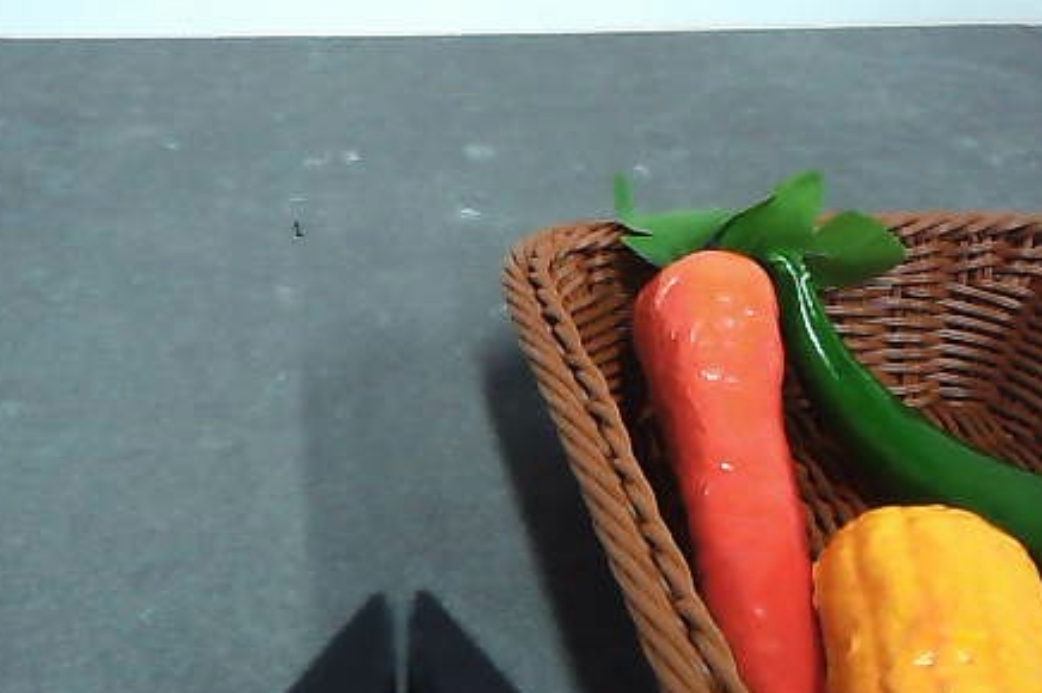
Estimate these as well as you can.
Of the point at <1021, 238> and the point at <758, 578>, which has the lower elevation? The point at <758, 578>
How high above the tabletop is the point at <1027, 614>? 6.0 cm
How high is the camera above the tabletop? 21.2 cm
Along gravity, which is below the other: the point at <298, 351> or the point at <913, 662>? The point at <298, 351>
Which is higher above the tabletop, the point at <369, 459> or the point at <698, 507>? The point at <698, 507>
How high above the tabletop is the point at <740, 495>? 4.2 cm
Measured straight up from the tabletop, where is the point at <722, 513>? 4.0 cm
